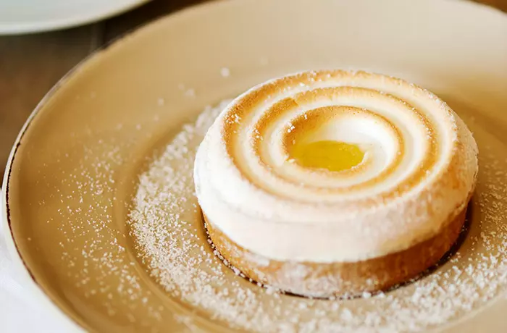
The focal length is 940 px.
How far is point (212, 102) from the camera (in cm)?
35.1
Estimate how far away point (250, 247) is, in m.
0.276
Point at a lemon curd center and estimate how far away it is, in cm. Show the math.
Location: (327, 155)
Edges: (290, 153), (363, 156)
Apparent size = sqrt((363 - 290)^2 + (156 - 153)^2) = 73 px
Real size ≈ 2.3 cm
Depth = focal length * real size / apparent size = 940 * 2.3 / 73 = 29.6 cm
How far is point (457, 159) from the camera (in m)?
0.278
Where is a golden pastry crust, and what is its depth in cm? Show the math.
Location: (340, 271)
Edges: (232, 265), (442, 256)
Apparent size = sqrt((442 - 232)^2 + (265 - 256)^2) = 210 px
Real size ≈ 6.2 cm
Depth = focal length * real size / apparent size = 940 * 6.2 / 210 = 27.8 cm
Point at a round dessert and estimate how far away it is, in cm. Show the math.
Location: (335, 181)
Edges: (196, 192), (476, 172)
Apparent size = sqrt((476 - 196)^2 + (192 - 172)^2) = 281 px
Real size ≈ 8.4 cm
Depth = focal length * real size / apparent size = 940 * 8.4 / 281 = 28.1 cm
